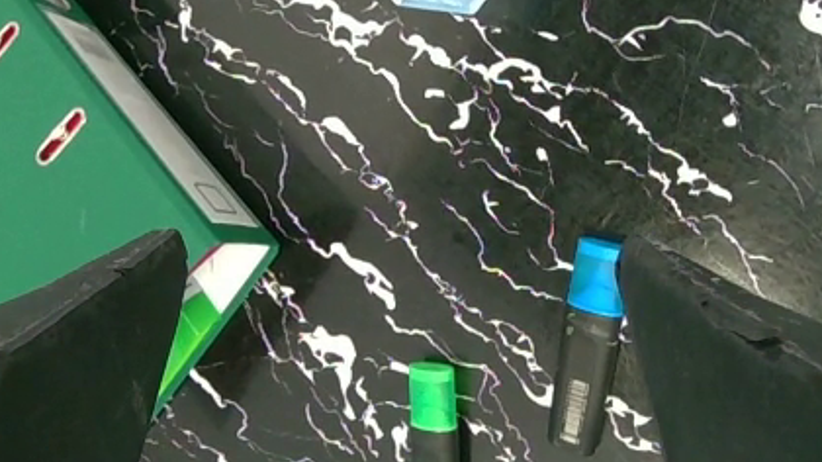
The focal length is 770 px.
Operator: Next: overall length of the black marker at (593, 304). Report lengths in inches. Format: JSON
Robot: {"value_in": 4.1}
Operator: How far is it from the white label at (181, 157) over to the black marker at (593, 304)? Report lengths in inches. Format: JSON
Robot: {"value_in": 9.8}
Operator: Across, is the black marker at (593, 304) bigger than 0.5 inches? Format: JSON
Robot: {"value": true}
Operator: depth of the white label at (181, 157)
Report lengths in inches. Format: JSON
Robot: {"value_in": 17.8}
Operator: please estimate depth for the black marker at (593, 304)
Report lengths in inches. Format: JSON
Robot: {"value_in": 14.2}
